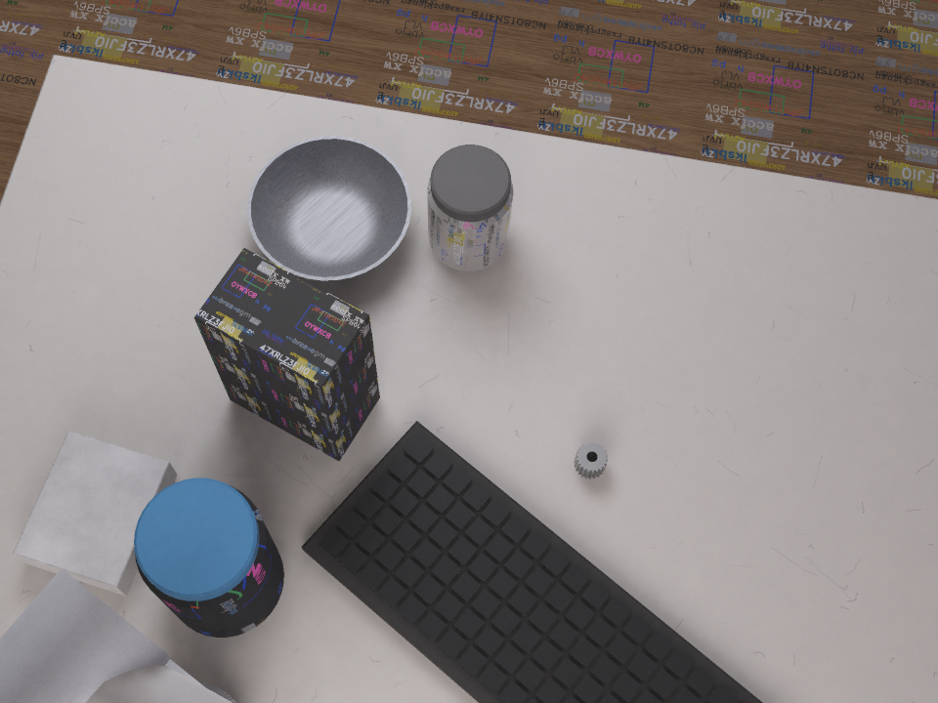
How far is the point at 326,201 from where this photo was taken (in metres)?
1.083

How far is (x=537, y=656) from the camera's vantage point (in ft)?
3.061

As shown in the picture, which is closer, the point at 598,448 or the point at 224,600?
the point at 224,600

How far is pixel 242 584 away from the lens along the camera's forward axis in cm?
84.9

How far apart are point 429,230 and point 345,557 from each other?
269 mm

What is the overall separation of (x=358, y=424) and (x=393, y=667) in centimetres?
18.4

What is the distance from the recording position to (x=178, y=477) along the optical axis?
99.5 centimetres

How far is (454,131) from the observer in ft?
3.660

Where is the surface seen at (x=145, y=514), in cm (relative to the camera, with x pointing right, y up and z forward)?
(-21.0, -10.6, 84.7)

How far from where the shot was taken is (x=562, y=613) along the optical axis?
94.8 cm

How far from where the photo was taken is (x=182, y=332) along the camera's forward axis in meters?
1.040

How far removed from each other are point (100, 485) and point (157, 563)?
0.147 m

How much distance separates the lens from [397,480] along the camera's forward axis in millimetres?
983

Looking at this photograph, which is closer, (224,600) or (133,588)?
(224,600)

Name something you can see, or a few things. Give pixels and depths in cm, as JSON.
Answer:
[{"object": "gear", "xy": [593, 455], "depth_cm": 99.6}]

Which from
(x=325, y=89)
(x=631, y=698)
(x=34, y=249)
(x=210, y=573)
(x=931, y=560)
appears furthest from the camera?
(x=325, y=89)

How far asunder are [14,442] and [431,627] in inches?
13.90

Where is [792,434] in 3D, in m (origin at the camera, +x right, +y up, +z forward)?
(0.253, -0.065, 1.018)
